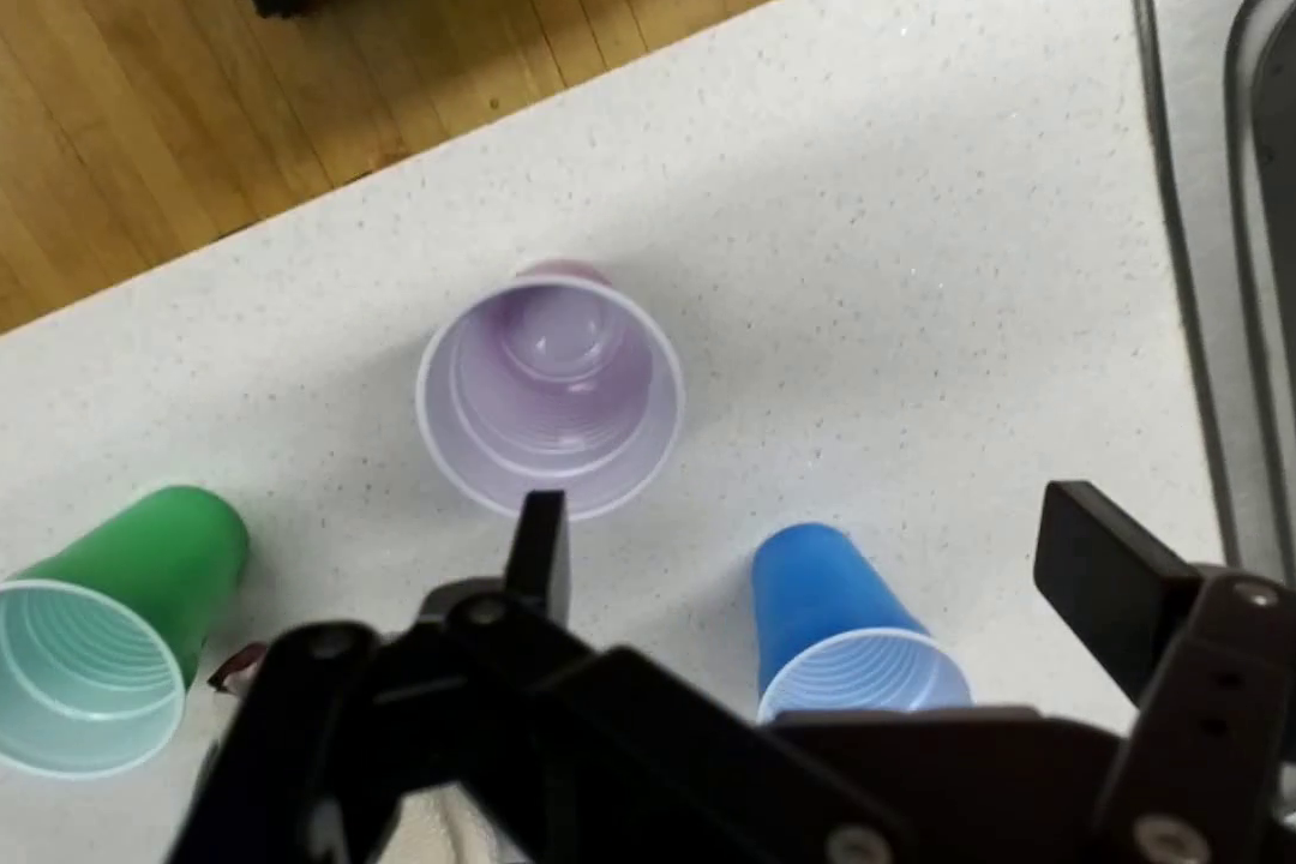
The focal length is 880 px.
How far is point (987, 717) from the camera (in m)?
0.093
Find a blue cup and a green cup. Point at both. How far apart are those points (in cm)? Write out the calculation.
Blue cup: pixel (879, 664), depth ≈ 41.4 cm
Green cup: pixel (69, 646), depth ≈ 38.6 cm
Difference in the image plane ≈ 36.5 cm
Depth difference = 41.4 - 38.6 = 2.8 cm
Distance = sqrt(difference in the image plane^2 + depth difference^2) = sqrt(36.5^2 + 2.8^2) = 36.6 cm
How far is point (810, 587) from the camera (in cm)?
39.4
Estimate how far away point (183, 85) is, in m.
1.151
